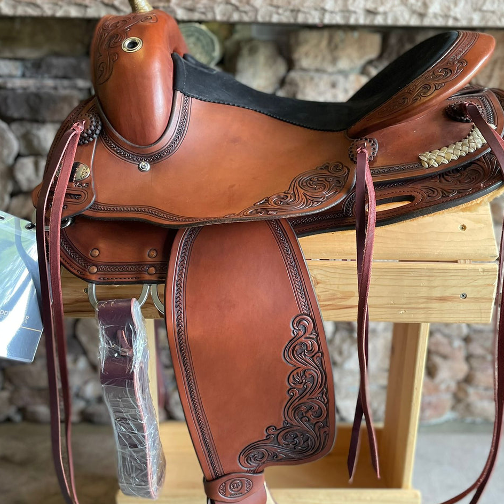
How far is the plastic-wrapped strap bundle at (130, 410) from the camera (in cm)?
77.1
